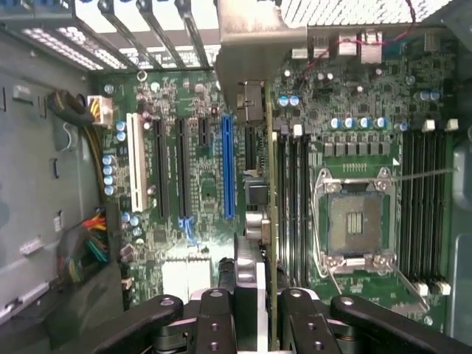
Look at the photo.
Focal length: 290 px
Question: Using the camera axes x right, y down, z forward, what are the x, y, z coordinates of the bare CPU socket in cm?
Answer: [11.3, 3.9, 26.9]

